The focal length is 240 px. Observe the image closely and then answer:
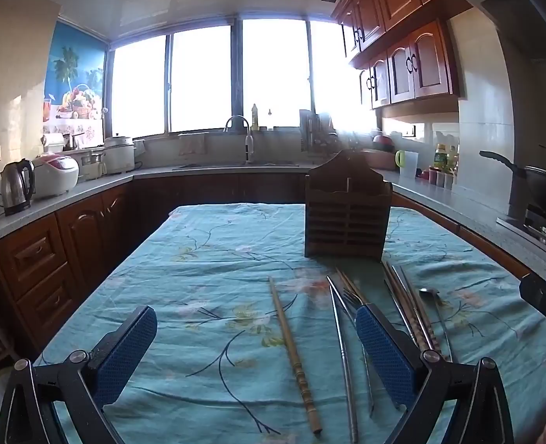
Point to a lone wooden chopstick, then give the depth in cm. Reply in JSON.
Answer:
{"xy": [295, 357], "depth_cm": 20.1}

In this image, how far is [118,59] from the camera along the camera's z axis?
168.1cm

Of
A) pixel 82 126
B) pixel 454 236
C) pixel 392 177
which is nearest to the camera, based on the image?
pixel 454 236

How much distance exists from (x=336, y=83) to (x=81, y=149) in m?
2.24

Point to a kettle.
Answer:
(16,186)

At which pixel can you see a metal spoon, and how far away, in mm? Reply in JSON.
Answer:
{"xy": [436, 308], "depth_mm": 257}

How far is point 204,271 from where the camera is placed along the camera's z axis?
0.35m

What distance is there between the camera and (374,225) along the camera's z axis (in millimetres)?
381

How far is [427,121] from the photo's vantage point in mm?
1315

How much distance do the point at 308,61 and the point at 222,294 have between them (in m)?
2.24

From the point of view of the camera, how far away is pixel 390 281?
12.93 inches

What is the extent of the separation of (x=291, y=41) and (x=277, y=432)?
248.4 centimetres

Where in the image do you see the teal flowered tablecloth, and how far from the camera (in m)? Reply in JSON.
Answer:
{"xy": [204, 292], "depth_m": 0.303}

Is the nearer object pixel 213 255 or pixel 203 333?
pixel 203 333

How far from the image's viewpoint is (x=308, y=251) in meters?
0.41

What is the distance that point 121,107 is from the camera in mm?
1856

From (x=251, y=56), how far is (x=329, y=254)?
2.13 meters

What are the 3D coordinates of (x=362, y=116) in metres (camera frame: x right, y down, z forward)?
(0.845, -0.987, 1.990)

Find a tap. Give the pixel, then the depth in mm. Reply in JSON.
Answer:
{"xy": [248, 138], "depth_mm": 1733}

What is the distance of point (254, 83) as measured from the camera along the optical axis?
6.245 feet

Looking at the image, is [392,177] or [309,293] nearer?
[309,293]

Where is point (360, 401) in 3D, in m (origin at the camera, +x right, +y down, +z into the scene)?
(0.076, 0.145, 0.149)

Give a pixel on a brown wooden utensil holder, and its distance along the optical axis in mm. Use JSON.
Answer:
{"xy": [347, 217], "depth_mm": 385}
